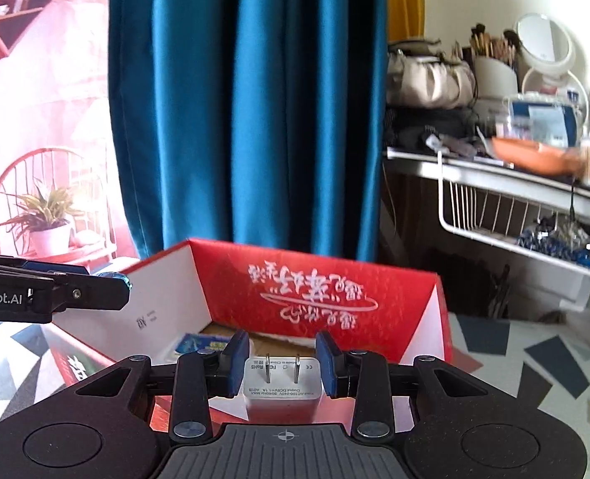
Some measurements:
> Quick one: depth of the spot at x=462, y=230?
Approximately 39.7cm.
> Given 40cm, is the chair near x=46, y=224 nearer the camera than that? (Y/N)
N
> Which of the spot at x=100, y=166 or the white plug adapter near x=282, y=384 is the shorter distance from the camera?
The nearer one is the white plug adapter near x=282, y=384.
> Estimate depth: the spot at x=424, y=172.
Estimated at 47.7cm.
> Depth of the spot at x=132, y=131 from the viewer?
The camera is 49.6cm from the spot at x=132, y=131.
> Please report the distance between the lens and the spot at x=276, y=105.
Roughly 43.5cm from the viewpoint.
